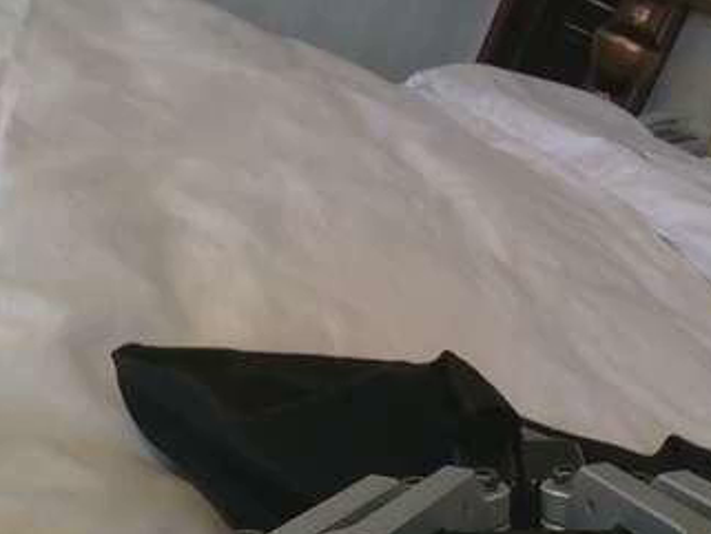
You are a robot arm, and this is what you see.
Input: How much distance separates the camera from pixel <105, 105>, in cm?
Output: About 66.6 cm.
Input: in the picture how much farther away pixel <495, 326> is than pixel <244, 313>
Answer in cm.
Output: About 12.4 cm.
Input: For this image, determine the depth of pixel <189, 76>. Answer in cm.
Output: About 86.5 cm.
Input: Camera-to-pixel <134, 388> range, in cm?
Output: About 33.4 cm.
